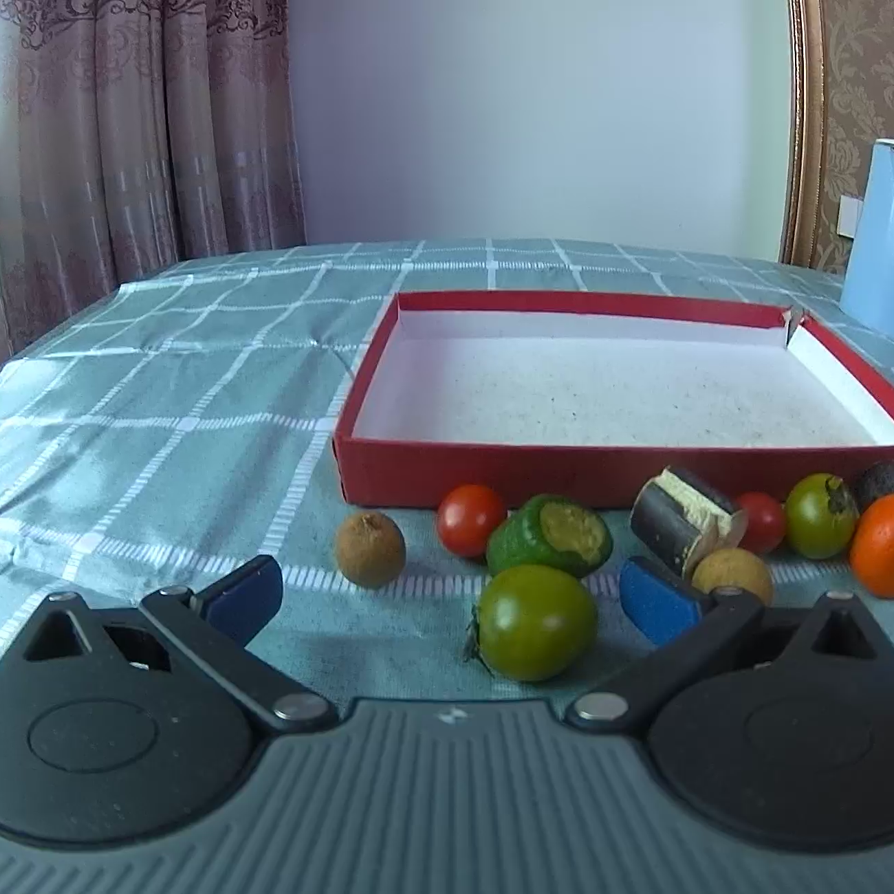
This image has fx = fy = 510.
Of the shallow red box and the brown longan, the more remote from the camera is the shallow red box.
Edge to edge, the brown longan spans 2.5 centimetres.
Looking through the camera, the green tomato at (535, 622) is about 12.8 centimetres away.
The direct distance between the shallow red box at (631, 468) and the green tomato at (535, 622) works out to 8.9 centimetres.
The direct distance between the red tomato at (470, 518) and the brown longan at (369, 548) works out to 3.8 centimetres.
